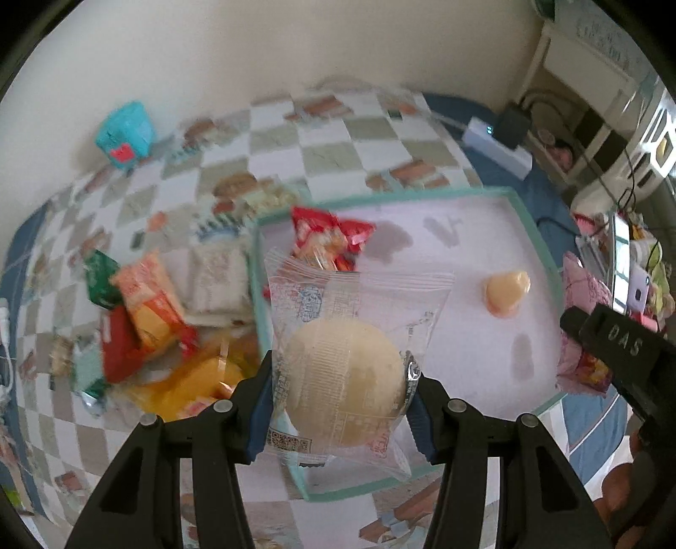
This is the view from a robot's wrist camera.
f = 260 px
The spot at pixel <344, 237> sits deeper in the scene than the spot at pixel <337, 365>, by 10 cm.
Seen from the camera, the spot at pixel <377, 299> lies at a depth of 10 cm.
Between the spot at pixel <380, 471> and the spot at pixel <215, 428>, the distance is 16 cm.
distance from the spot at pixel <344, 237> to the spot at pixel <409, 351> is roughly 12 cm
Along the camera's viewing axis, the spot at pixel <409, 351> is 9 cm out.
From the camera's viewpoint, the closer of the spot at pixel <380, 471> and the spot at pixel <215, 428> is the spot at pixel <215, 428>.
